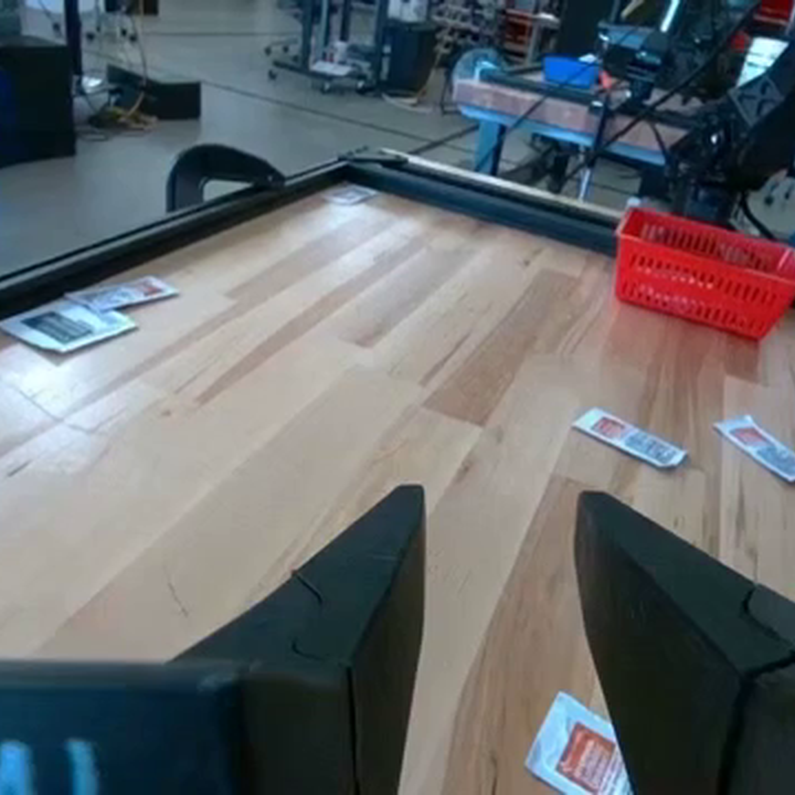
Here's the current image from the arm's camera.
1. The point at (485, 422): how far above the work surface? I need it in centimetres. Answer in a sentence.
It's 0.0 centimeters up.
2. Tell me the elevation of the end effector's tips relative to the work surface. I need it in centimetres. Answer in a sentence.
I'd estimate 14.8 centimeters.
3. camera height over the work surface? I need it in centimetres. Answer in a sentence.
It's 21.9 centimeters up.
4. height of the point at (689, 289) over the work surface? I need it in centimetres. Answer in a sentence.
It's 2.4 centimeters up.
